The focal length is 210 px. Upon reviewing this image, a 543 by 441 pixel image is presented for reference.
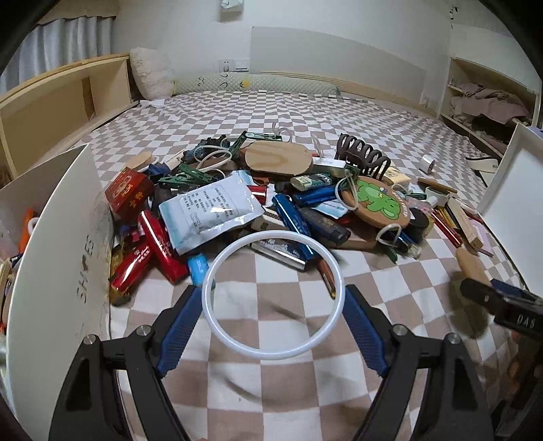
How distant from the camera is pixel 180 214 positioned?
19.6 centimetres

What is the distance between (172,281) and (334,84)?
127.1 cm

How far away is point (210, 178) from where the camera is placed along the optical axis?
0.239 meters

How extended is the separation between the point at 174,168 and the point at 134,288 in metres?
0.201

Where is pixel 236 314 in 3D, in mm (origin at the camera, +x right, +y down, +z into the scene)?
(-28, 68, 165)

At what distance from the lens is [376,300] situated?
17.4 cm

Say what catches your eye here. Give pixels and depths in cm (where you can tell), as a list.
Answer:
- white panel (509, 196)
- white box wall (61, 271)
- checked bedspread (271, 389): 11.8 cm

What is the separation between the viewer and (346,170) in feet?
0.772

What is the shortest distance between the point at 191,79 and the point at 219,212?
106.4cm

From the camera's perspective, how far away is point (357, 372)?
0.124 metres

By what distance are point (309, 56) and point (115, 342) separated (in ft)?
4.371

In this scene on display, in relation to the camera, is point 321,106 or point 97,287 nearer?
point 97,287

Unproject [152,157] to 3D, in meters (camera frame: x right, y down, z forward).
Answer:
(-0.217, -0.140, 0.326)

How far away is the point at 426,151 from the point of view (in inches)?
20.06

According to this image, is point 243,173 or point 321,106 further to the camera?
point 321,106

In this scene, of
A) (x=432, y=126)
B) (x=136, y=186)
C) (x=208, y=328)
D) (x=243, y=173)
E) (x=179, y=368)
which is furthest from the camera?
(x=432, y=126)

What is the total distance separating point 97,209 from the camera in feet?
0.542

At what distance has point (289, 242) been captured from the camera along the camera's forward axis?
0.216 m
